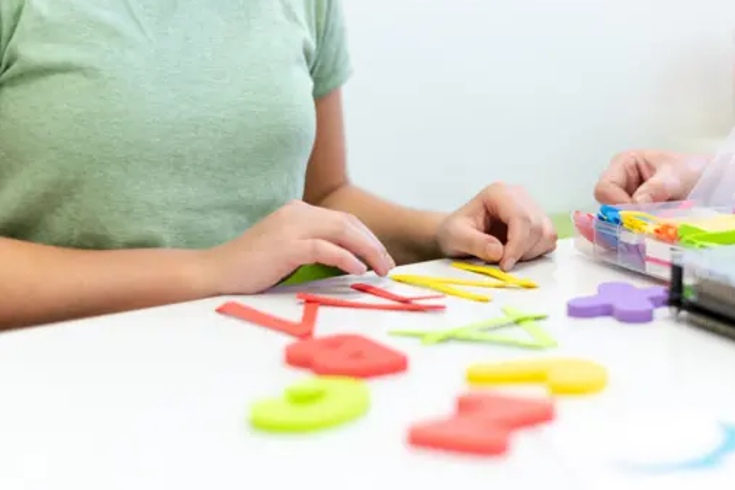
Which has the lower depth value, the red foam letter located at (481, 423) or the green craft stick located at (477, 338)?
The red foam letter.

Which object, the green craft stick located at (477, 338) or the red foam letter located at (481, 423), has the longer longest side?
The green craft stick.

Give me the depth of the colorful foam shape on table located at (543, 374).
36.7in.

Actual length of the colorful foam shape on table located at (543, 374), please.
3.2in.

